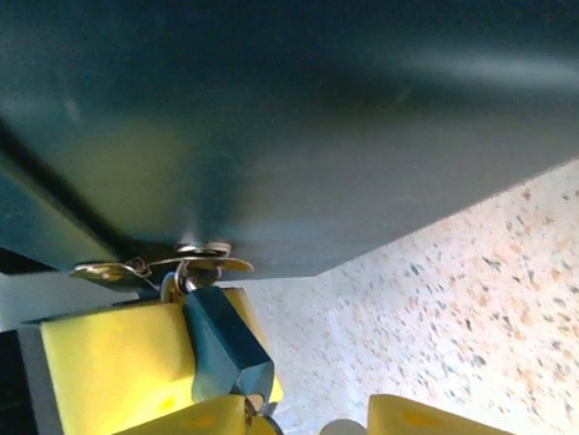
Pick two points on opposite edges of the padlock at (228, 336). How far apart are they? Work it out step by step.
Physical size ≈ 2.1 cm
Opposite edges: (224, 292), (235, 393)
Size in pixels = √((235 - 224)² + (393 - 292)²) = 102 px
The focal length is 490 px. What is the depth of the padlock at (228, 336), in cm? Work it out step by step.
Distance = focal length · physical size / size in pixels = 490 · 2.1 / 102 = 10.1 cm
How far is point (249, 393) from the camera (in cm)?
9.3
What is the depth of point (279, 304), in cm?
34.8
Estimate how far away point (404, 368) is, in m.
0.201
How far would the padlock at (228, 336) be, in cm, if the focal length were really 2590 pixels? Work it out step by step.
Distance = focal length · physical size / size in pixels = 2590 · 2.1 / 102 = 53.3 cm
